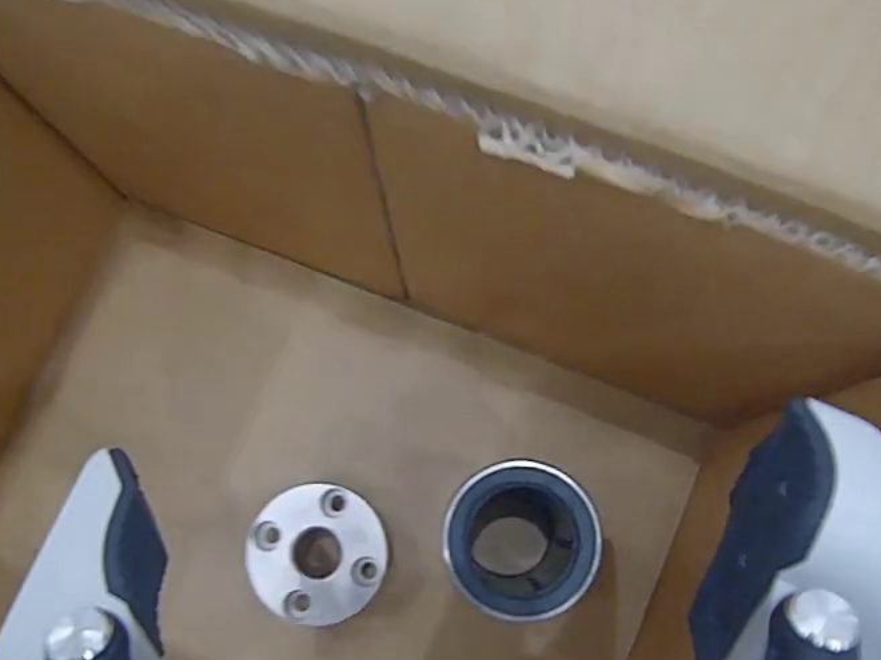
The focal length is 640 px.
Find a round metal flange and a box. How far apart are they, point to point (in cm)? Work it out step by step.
Round metal flange: at (318, 543), depth: about 26.2 cm
Box: at (383, 122), depth: about 15.2 cm
Gap across the image: about 12.9 cm
Depth gap = 26.2 - 15.2 = 11.0 cm
Distance = sqrt(gap across the image^2 + depth gap^2) = sqrt(12.9^2 + 11.0^2) = 17.0 cm
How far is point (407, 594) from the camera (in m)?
0.27
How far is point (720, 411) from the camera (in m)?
0.25
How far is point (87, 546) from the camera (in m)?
0.10
